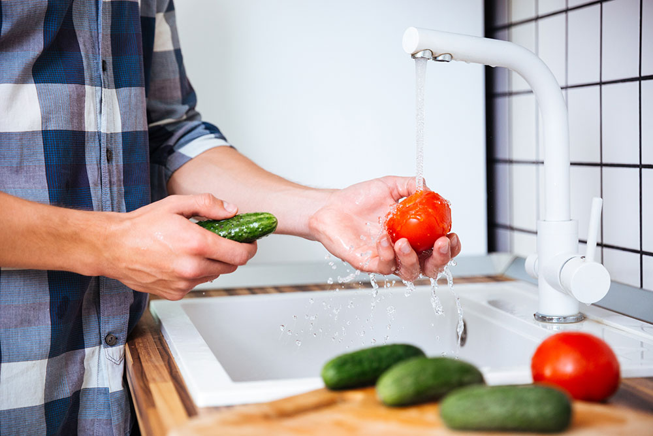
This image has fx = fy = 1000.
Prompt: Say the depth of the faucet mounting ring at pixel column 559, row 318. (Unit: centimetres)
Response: About 110.4 centimetres.

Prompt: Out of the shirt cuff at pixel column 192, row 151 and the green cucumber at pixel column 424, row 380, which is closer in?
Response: The green cucumber is nearer the lens.

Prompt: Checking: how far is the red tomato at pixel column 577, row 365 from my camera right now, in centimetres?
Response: About 82.9 centimetres.

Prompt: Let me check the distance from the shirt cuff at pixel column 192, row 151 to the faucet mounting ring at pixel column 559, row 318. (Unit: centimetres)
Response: That's roughly 48.8 centimetres.

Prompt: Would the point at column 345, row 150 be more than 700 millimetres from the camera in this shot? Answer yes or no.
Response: Yes

